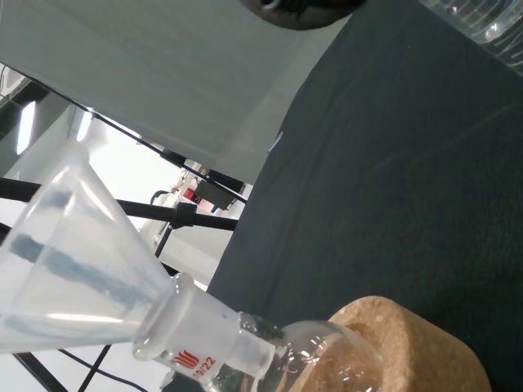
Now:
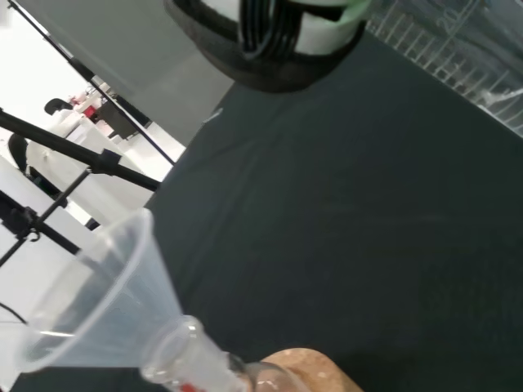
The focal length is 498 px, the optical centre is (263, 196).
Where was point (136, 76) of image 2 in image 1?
[213, 143]
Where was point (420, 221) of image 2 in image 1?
[483, 123]
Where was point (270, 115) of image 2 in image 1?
[321, 113]
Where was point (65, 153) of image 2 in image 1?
[148, 216]
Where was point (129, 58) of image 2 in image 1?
[203, 128]
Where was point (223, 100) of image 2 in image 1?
[282, 124]
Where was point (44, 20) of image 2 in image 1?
[123, 119]
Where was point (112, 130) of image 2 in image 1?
[212, 205]
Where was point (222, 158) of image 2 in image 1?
[285, 171]
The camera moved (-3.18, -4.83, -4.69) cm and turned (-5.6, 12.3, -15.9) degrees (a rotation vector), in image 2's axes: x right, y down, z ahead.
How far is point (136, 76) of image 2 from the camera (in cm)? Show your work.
Same point in image 1: (213, 143)
Lens distortion: small
With the camera's turn undone = (213, 143) rotated by (5.6, -12.3, 15.9) degrees = (125, 62)
Shift in y = 62 − 76 = -14 px
Pixels from centre = 62 − 196 = -134 px
Depth = (focal length × move down − pixels from centre × move ahead) ÷ shift = (498 × (-4.83) − (-134) × (-4.69)) ÷ (-14) = (-2405.34 − 628.46) ÷ (-14) = -3033.8 ÷ (-14) = 216.7 cm
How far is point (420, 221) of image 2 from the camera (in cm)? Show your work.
Same point in image 1: (483, 123)
Lens distortion: small
With the camera's turn undone = (483, 123) rotated by (5.6, -12.3, 15.9) degrees = (385, 126)
Shift in y = 126 − 221 = -95 px
Pixels from centre = 126 − 196 = -70 px
Depth = (focal length × move down − pixels from centre × move ahead) ÷ shift = (498 × (-4.83) − (-70) × (-4.69)) ÷ (-95) = (-2405.34 − 328.3) ÷ (-95) = -2733.64 ÷ (-95) = 28.8 cm
